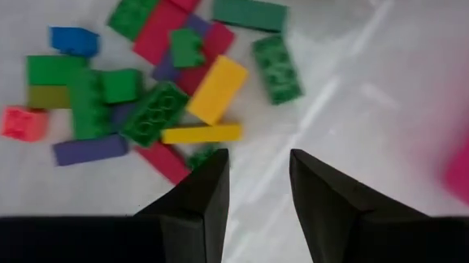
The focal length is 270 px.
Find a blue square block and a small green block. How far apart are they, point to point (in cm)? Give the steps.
Blue square block: pixel (74, 40), depth ~ 24.7 cm
Small green block: pixel (123, 81), depth ~ 24.8 cm
Gap in the image plane ~ 6.0 cm
Depth gap = 24.8 - 24.7 = 0.1 cm
Total distance = sqrt(gap in the image plane**2 + depth gap**2) = sqrt(6.0**2 + 0.1**2) = 6.0 cm
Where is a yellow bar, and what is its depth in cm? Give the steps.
Position in the image: (223, 133)
Opposite edges: (161, 137), (242, 131)
Size in pixels = sqrt((242 - 161)**2 + (137 - 131)**2) = 81 px
Real size ~ 7.7 cm
Distance = focal length * real size / size in pixels = 270 * 7.7 / 81 = 25.7 cm
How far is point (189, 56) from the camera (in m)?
0.227
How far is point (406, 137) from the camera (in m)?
0.268
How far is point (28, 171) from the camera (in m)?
0.291
